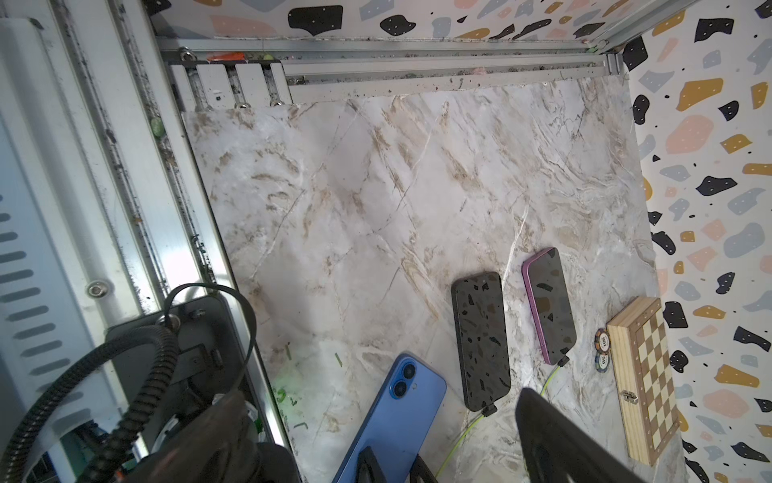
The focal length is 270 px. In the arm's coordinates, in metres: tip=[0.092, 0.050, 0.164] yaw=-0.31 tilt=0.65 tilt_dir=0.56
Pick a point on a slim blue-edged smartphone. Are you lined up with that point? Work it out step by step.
Slim blue-edged smartphone: pixel (405, 406)
Spot straight below the gripper: (301, 315)
Offset right in the image ≈ 0.100 m
Offset up in the image ≈ -0.092 m
Image right, in the arm's axes = (cos(yaw), sin(yaw)) = (cos(-0.31), sin(-0.31)) = (0.952, -0.305)
Image up, in the arm's axes = (-sin(yaw), cos(yaw)) = (0.305, 0.952)
Move = offset right × image right + offset up × image up = 0.100 × (0.952, -0.305) + (-0.092) × (0.305, 0.952) = (0.067, -0.118) m
New position = tip + move = (0.092, 0.050) + (0.067, -0.118) = (0.159, -0.068) m
Distance to move = √(0.067² + (-0.118)²) = 0.136 m
Lined up (within 0.02 m)? 0.136 ≥ 0.02, so no
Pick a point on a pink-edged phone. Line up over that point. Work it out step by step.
Pink-edged phone: pixel (543, 269)
Spot straight below the gripper: (301, 315)
Offset right in the image ≈ 0.313 m
Offset up in the image ≈ 0.031 m
Image right, in the arm's axes = (cos(yaw), sin(yaw)) = (cos(-0.31), sin(-0.31)) = (0.952, -0.305)
Image up, in the arm's axes = (-sin(yaw), cos(yaw)) = (0.305, 0.952)
Move = offset right × image right + offset up × image up = 0.313 × (0.952, -0.305) + 0.031 × (0.305, 0.952) = (0.307, -0.066) m
New position = tip + move = (0.092, 0.050) + (0.307, -0.066) = (0.399, -0.016) m
Distance to move = √(0.307² + (-0.066)²) = 0.314 m
Lined up before the move (within 0.02 m)? 0.314 ≥ 0.02, so no
